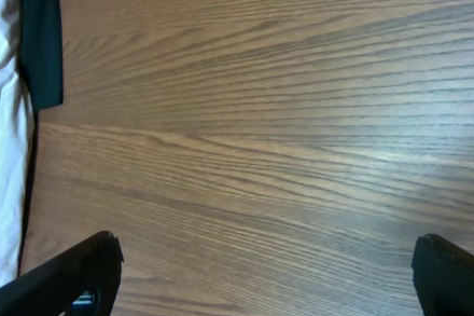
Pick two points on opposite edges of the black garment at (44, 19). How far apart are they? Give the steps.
True size ≈ 5.5 cm
Edge pixels: (22, 21), (60, 19)
Size in pixels = √((60 - 22)² + (21 - 19)²) = 38 px
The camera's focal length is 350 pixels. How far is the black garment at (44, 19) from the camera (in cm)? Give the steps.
Depth = focal length · true size / size in pixels = 350 · 5.5 / 38 = 50.7 cm
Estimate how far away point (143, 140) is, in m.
0.417
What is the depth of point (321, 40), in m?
0.323
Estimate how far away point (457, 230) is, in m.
0.263
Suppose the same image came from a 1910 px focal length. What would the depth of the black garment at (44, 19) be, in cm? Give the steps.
Depth = focal length · true size / size in pixels = 1910 · 5.5 / 38 = 276.4 cm
